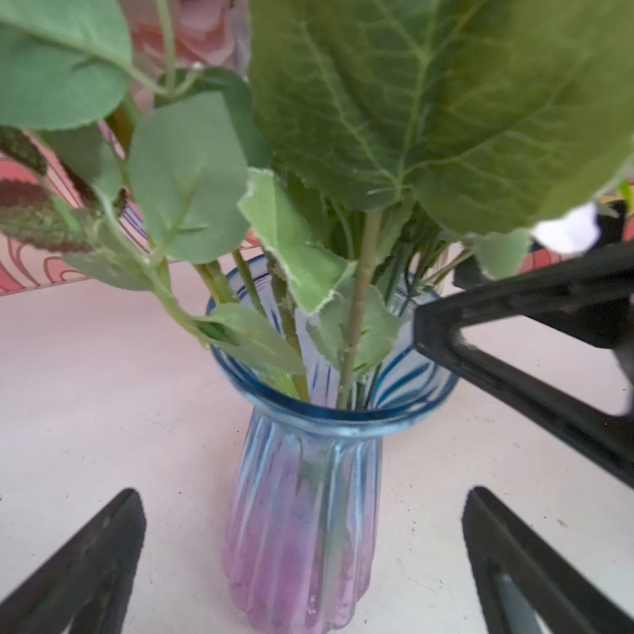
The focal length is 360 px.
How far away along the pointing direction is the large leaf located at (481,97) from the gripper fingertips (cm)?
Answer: Measured along the approach axis, the fingertips are short of the large leaf located at (481,97) by 1.3 centimeters.
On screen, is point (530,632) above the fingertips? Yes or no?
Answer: No.
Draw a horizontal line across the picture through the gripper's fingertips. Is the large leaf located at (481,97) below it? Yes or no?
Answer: No.
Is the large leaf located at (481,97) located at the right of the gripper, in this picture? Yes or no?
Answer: Yes
